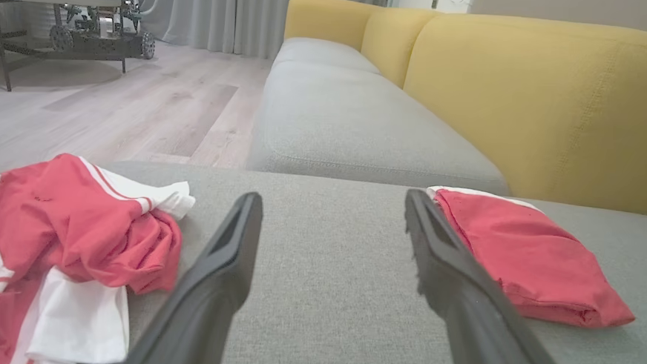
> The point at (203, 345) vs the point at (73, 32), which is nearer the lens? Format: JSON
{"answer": "point at (203, 345)"}
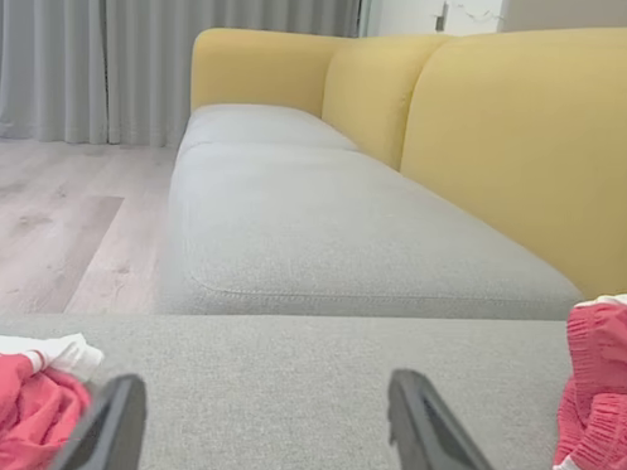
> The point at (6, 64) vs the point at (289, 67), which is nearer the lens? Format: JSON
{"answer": "point at (289, 67)"}
